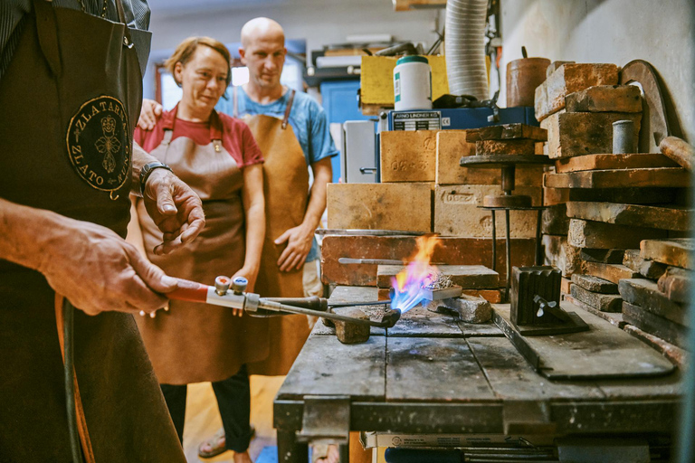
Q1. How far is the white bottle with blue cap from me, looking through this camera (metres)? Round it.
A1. 1.7

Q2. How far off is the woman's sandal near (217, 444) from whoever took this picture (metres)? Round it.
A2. 2.0

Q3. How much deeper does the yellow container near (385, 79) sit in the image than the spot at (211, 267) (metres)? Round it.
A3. 0.3

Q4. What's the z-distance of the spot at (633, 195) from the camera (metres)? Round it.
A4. 1.2

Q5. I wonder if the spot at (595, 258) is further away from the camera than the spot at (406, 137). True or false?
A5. False.

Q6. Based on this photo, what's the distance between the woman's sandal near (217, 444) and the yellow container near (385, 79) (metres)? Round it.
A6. 1.4

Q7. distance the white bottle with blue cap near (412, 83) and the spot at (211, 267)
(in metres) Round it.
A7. 0.8

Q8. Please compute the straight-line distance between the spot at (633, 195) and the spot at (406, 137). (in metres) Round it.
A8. 0.6

